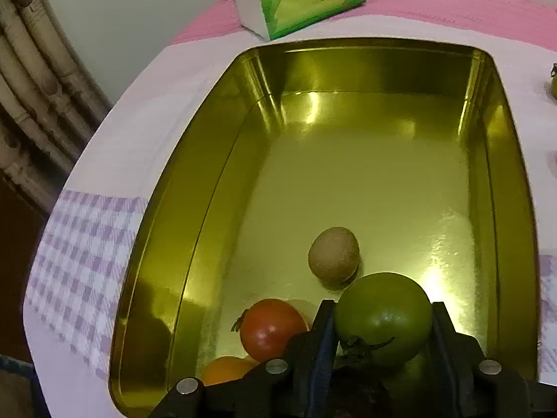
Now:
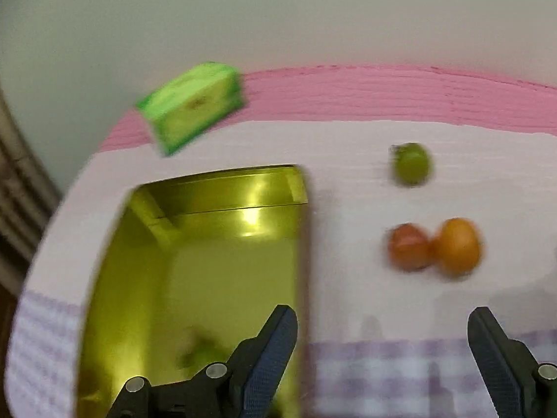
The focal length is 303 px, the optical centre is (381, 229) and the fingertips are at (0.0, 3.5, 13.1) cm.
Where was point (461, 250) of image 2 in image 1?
out of view
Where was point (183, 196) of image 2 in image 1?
[309, 68]
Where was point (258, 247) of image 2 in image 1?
[408, 140]
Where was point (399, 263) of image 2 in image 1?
out of view
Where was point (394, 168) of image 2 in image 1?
[551, 85]
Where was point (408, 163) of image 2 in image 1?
out of view
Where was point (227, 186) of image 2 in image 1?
[377, 62]
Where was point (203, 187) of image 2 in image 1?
[342, 59]
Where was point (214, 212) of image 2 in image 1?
[350, 93]
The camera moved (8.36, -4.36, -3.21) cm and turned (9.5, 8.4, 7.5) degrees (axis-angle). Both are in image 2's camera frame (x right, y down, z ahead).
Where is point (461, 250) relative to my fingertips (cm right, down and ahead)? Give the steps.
Same point in image 1: out of view, so can't triangulate
Depth by eye ≈ 19.5 cm
Right of the camera ≈ 5.3 cm
Down from the camera ≈ 1.4 cm
From the fingertips = (right, down, depth) - fingertips = (5.3, 1.4, 19.5) - (0.0, 3.5, 13.1) = (5.3, -2.1, 6.4) cm
Is that point where the fingertips would close? no
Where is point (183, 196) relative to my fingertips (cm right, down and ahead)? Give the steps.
Same point in image 1: (309, 68)
Lens distortion: too large to triangulate
Depth by eye ≈ 22.0 cm
Right of the camera ≈ -17.0 cm
Down from the camera ≈ -2.9 cm
From the fingertips = (right, down, depth) - fingertips = (-17.0, -2.9, 22.0) - (0.0, 3.5, 13.1) = (-17.0, -6.4, 8.9) cm
Is that point where the fingertips would close? no
